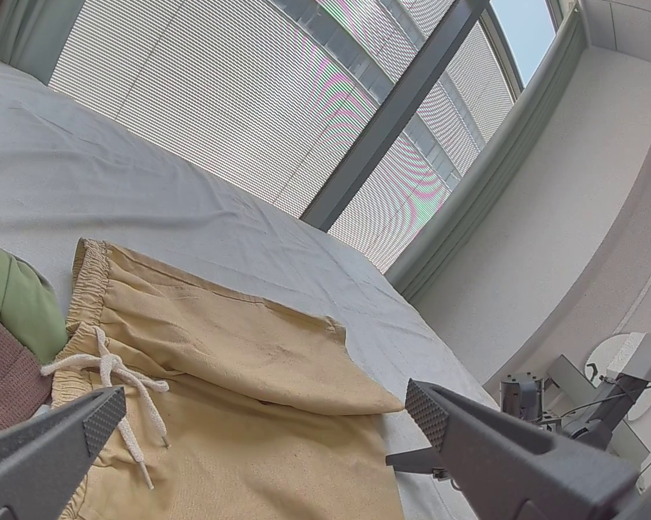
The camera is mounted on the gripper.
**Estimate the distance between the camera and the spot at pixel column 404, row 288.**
Approximately 6.8 ft

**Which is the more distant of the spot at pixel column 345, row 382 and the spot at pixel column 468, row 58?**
The spot at pixel column 468, row 58

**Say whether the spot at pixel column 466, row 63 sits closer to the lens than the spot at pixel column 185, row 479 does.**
Nope

